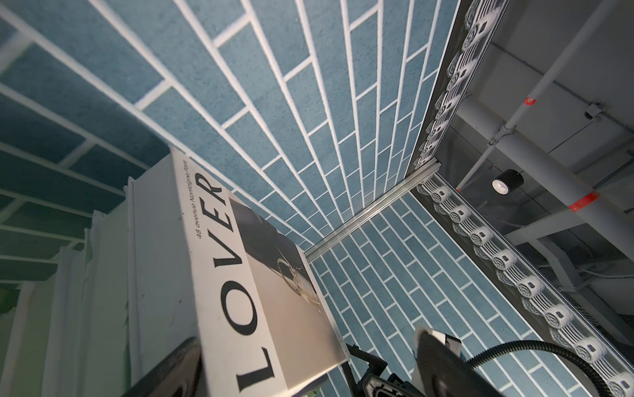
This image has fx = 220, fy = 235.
Moving straight along its axis, the tool tip reaches the level of the top book after four centimetres.
To grasp the top book, the jaws have to slide left.
